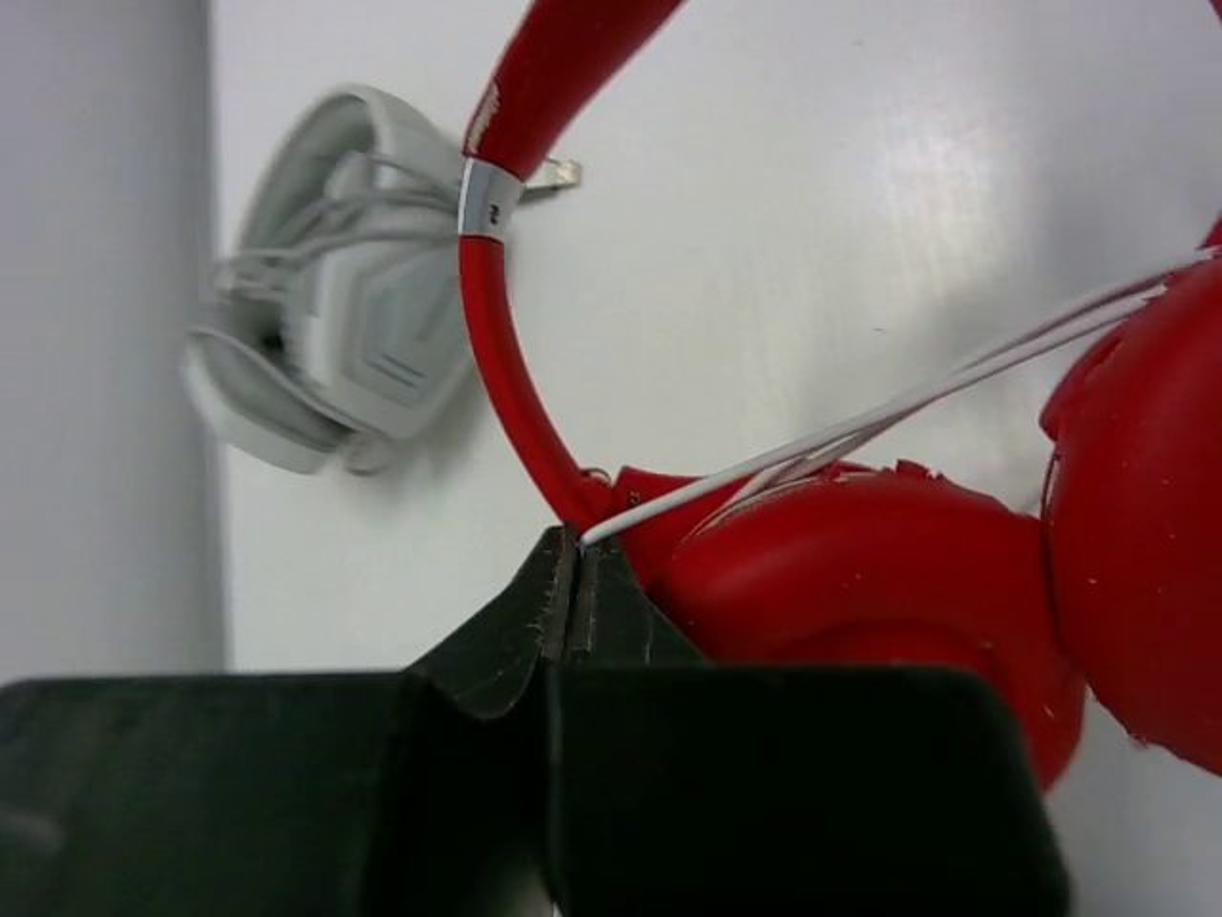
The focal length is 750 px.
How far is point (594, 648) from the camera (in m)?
0.09
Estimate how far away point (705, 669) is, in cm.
3.5
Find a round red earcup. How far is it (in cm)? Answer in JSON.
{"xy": [1131, 419], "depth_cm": 11.4}
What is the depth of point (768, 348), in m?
0.32
